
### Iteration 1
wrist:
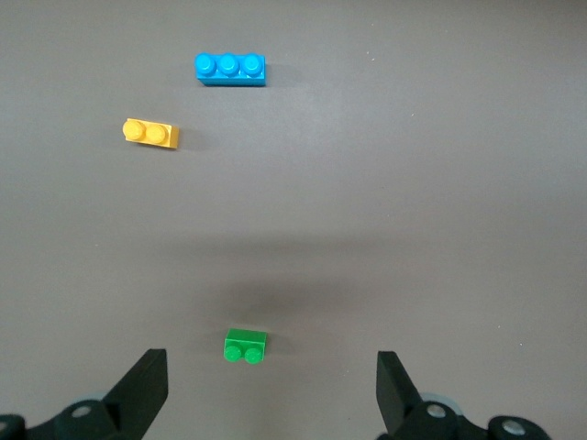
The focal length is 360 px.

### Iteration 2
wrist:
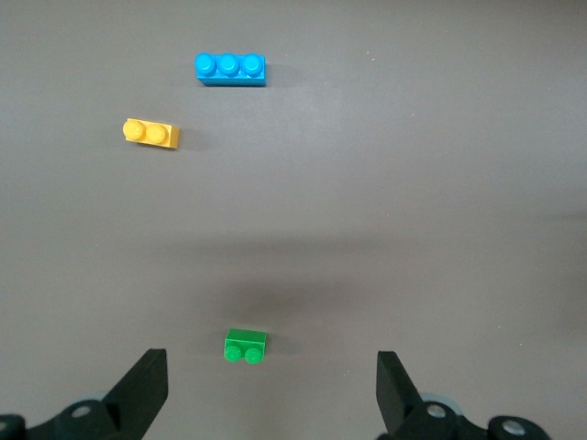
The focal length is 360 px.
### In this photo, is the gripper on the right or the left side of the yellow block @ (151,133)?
right

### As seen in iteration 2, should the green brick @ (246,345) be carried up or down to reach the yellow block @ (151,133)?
up

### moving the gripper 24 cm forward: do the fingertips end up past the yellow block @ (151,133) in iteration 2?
nope

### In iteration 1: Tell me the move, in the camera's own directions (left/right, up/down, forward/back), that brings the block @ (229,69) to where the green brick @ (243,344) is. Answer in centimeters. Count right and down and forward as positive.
[0.5, 39.6, 9.0]

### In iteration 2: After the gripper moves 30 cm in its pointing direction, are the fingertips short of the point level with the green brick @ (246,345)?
yep

